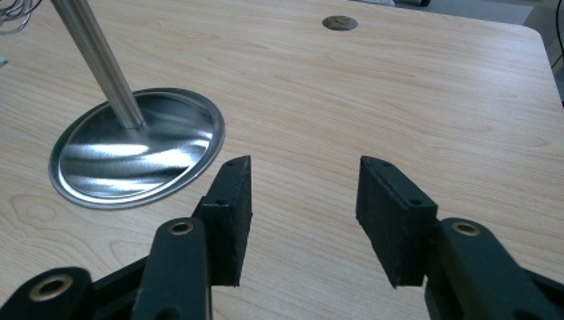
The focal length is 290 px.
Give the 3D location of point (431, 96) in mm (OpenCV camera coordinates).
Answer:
(152, -64, 291)

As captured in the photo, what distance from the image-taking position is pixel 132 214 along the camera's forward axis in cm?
20.6

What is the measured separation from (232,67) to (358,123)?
16.2 centimetres

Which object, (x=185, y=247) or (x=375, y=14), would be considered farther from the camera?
(x=375, y=14)

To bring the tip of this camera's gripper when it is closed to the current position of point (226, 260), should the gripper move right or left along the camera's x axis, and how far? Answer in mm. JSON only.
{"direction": "left", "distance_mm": 23}

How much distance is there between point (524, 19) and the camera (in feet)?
5.25

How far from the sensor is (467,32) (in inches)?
14.95

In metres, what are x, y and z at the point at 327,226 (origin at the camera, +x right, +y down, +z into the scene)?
(0.032, 0.045, 0.197)

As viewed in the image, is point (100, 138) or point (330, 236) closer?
point (330, 236)

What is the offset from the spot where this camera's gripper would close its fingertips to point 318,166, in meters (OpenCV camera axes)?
(0.021, -0.002, 0.120)

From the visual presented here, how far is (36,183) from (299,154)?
8.28 inches

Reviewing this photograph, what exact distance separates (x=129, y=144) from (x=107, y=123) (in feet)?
0.12

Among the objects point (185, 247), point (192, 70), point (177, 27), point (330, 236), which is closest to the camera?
point (185, 247)

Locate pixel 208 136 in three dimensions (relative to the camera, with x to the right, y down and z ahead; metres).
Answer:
(-0.063, -0.020, 0.251)

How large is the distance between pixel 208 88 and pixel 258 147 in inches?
4.11

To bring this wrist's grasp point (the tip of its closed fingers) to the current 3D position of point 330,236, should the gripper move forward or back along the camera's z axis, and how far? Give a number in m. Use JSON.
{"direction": "forward", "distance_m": 0.080}

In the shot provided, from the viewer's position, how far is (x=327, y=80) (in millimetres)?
312

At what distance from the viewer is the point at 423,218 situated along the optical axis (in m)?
0.07

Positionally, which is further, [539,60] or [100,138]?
[539,60]

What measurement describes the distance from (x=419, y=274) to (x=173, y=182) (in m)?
0.19

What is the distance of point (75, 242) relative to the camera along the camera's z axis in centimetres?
19.2

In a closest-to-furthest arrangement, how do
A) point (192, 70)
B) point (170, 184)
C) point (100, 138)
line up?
point (170, 184), point (100, 138), point (192, 70)

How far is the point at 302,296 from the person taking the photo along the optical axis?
168mm

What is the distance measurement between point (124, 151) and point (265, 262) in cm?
14.7

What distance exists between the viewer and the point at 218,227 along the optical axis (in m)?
0.07

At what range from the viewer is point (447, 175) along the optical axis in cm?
22.5

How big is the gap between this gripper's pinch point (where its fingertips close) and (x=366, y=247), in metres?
0.10
